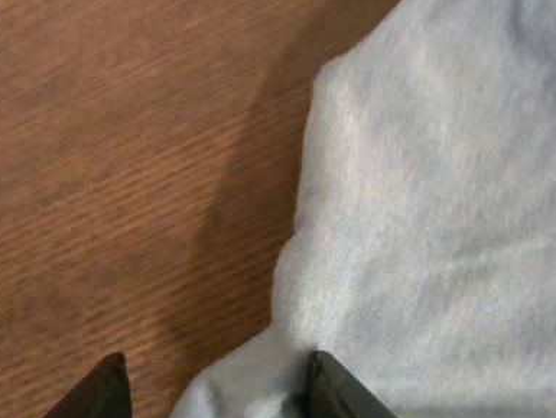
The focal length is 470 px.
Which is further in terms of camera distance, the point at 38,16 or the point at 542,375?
the point at 38,16

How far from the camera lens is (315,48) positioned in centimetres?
12.7

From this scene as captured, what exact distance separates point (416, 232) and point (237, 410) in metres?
0.057

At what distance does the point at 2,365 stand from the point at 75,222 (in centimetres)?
4.2

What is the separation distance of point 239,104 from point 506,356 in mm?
86

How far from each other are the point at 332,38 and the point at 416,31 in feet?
0.068

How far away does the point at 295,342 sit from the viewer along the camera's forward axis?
0.341 ft

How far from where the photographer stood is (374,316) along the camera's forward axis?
109 mm

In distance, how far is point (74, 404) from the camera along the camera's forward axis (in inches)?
2.68

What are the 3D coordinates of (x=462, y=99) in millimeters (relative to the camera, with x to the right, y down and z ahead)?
(44, -27, 120)

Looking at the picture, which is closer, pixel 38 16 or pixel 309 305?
pixel 309 305

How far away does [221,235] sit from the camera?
0.119 meters

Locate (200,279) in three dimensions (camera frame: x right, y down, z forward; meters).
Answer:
(-0.020, 0.018, 0.117)

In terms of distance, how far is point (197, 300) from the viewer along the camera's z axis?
116mm

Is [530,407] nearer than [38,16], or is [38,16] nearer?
[530,407]

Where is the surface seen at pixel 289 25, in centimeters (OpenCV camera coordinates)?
(0.3, -5.0, 12.8)

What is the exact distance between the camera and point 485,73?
0.122m

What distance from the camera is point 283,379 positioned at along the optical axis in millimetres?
101

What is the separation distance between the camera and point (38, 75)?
4.94 inches

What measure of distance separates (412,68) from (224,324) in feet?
0.257
